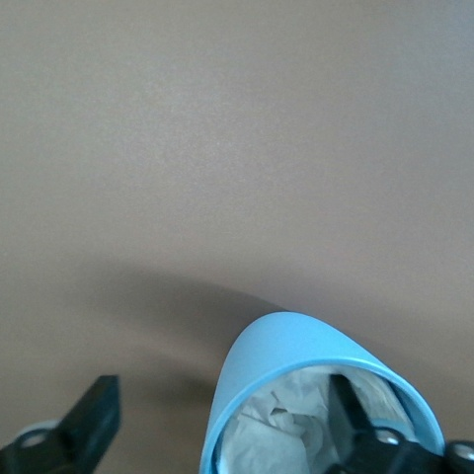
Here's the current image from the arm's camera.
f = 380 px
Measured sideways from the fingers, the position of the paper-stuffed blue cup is 2.4 centimetres right.
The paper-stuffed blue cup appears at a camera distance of 15.8 centimetres.
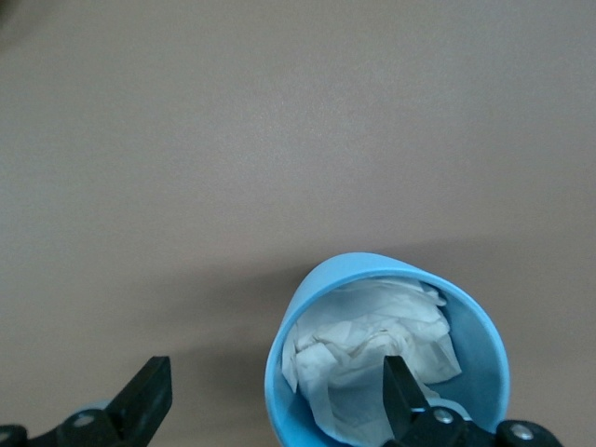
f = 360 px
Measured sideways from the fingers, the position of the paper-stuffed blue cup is 7.6 centimetres right.
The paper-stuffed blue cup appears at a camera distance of 13.0 centimetres.
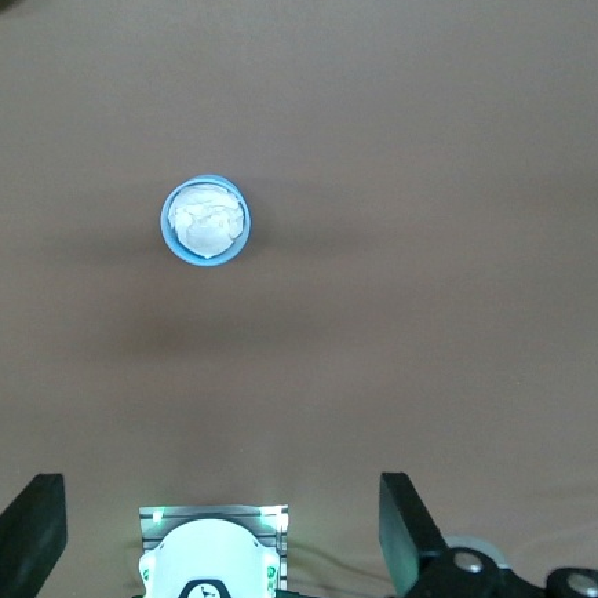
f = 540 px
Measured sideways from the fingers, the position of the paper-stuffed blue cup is 3.9 centimetres left.
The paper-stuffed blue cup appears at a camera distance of 49.9 centimetres.
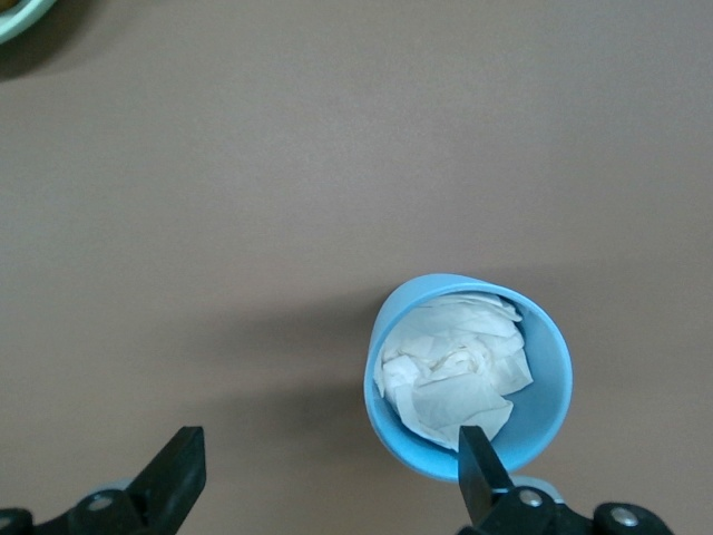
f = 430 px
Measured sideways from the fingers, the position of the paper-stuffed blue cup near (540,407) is 8.4 centimetres right.
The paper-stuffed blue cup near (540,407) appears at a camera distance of 17.5 centimetres.
